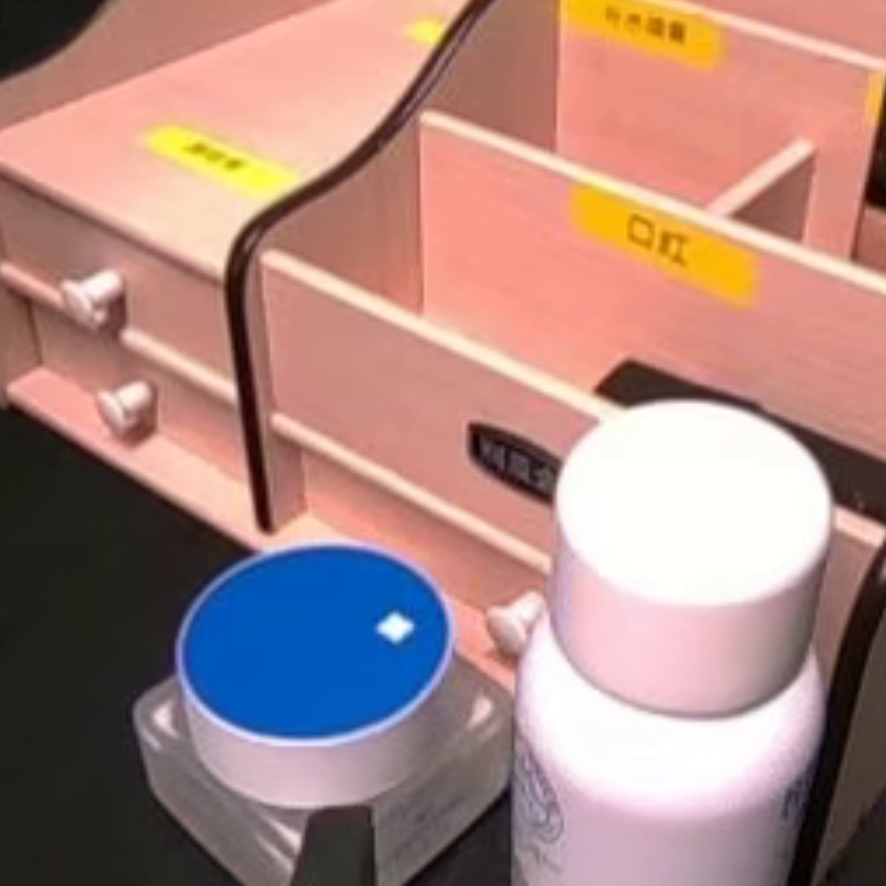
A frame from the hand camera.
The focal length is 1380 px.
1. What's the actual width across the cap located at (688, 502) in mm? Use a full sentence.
The cap located at (688, 502) has a width of 32 mm.
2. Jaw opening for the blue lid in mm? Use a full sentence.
The estimated width of the blue lid is 52 mm.
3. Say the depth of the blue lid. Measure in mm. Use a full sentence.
From the viewpoint of this photo, the blue lid is 269 mm away.
